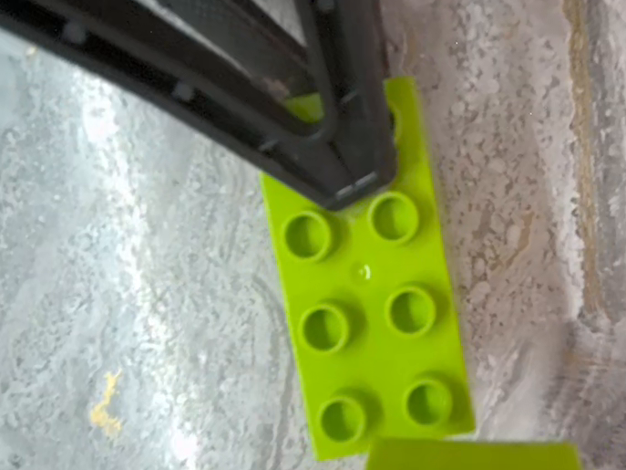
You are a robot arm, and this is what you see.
Q1. Compute the depth of the point at (582, 216) in camera coordinates. (Unit: cm) No need to be exact.
A1. About 14 cm from the camera.

Q2. Compute the depth of the point at (164, 387) in camera coordinates. (Unit: cm) No need to be exact.
A2. About 17 cm from the camera.

Q3. Compute the depth of the point at (92, 252) in camera coordinates. (Unit: cm) No need to be exact.
A3. About 17 cm from the camera.

